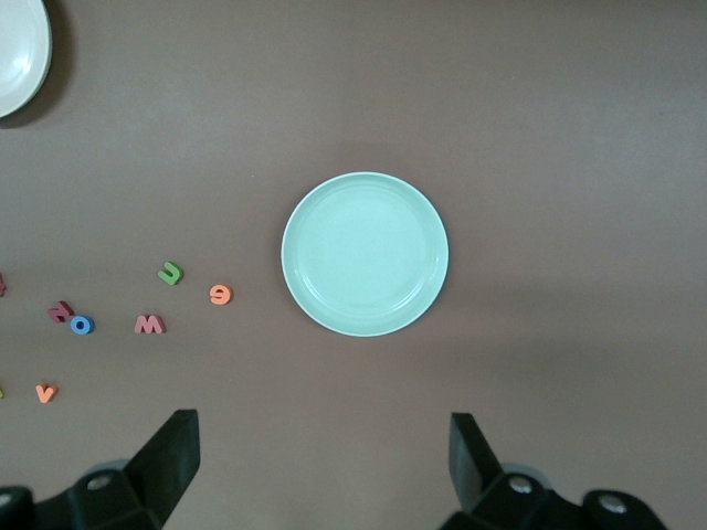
Question: vertical distance from gripper axis to the mint green plate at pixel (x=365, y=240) (tool frame) (inches)?
Answer: Shift 2.0 inches up to line up.

Question: Along the approach axis, how far is the mint green plate ahead of the jaws (inches)?
Answer: Estimated 14.6 inches.

Question: lateral offset of the mint green plate from the end effector's fingertips. Measure in inches.
Answer: Should be 1.0 inches to the right.

